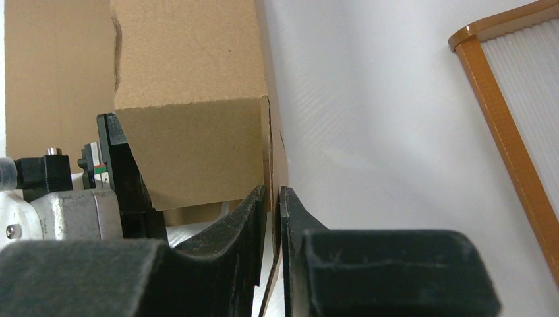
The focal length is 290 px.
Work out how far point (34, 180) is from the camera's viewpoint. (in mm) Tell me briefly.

The range from the camera to point (34, 180) is 146 mm.

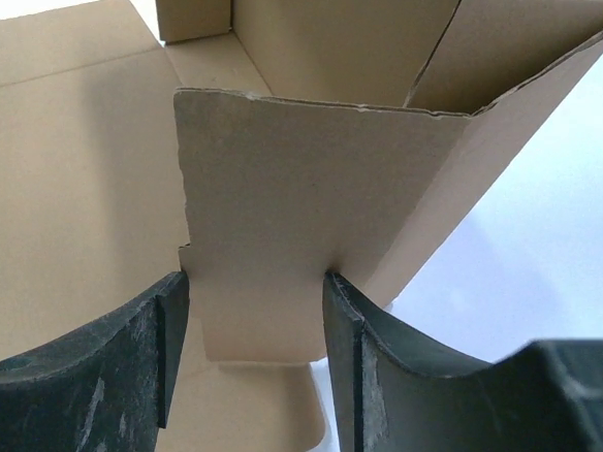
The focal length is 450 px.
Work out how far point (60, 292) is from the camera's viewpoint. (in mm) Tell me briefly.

The range from the camera to point (60, 292) is 243 mm.

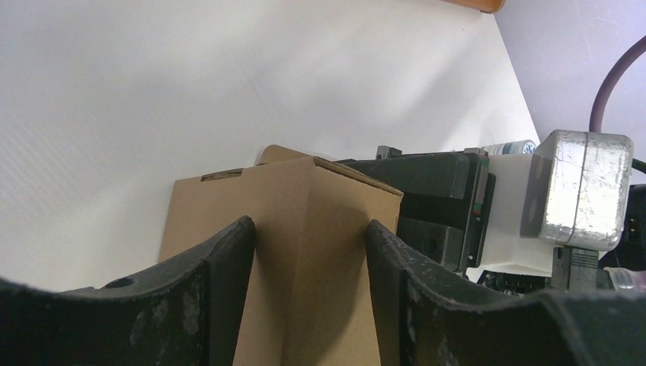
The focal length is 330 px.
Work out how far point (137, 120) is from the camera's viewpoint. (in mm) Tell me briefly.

The range from the camera to point (137, 120) is 251 mm.

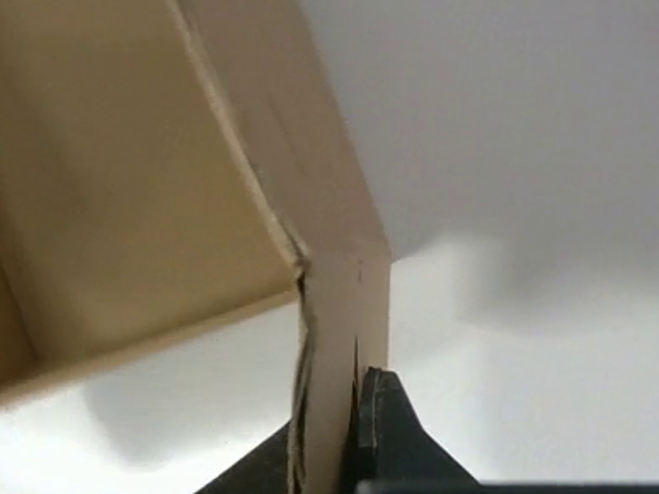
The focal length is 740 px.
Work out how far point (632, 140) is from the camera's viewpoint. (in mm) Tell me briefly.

The range from the camera to point (632, 140) is 322 mm.

